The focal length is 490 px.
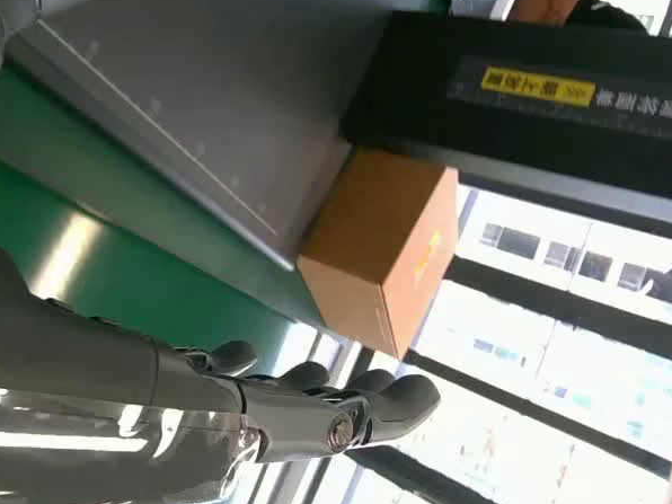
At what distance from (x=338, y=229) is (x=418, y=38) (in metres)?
0.213

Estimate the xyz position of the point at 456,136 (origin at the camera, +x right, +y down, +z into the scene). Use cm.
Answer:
(11.1, -10.7, 45.8)

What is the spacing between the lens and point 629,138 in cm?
40.7

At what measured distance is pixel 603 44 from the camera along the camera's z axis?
0.432 metres

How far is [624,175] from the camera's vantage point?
0.402 metres

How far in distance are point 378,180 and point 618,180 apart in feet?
0.759

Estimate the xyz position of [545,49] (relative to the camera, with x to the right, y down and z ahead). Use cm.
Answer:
(18.9, -18.5, 44.9)

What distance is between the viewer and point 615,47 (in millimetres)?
428

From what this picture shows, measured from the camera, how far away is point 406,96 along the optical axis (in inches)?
19.15

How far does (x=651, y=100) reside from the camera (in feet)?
1.338

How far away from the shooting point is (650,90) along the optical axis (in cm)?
41.0

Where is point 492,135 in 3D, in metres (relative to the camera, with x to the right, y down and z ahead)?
(0.141, -0.105, 0.446)

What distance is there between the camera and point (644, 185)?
1.297 ft

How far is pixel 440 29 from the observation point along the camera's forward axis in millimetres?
492
